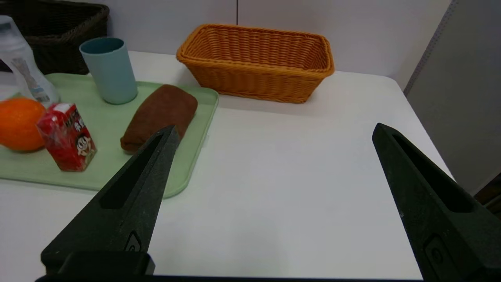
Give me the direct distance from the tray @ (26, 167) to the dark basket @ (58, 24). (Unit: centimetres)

43.1 centimetres

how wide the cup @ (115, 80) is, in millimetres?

66 millimetres

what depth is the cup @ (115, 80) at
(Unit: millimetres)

446 millimetres

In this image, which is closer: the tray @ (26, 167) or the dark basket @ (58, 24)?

The tray

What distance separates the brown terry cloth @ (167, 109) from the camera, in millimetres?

394 millimetres

